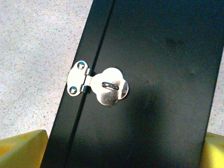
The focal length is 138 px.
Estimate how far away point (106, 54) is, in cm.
8.7
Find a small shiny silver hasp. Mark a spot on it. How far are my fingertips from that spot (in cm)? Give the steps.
Where the fingertips would meet: pixel (114, 136), depth ≈ 9.3 cm
Small shiny silver hasp: pixel (98, 86), depth ≈ 8.2 cm
Ahead = object depth - fingertip depth = 8.2 - 9.3 = -1.1 cm
Right of the fingertips ≈ -1.0 cm
Down from the fingertips ≈ -3.4 cm
Total distance = sqrt(ahead^2 + right^2 + down^2) = sqrt((-1.1)^2 + (-1.0)^2 + (-3.4)^2) = 3.7 cm
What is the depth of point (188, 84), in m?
0.07
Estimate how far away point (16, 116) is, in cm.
30.2
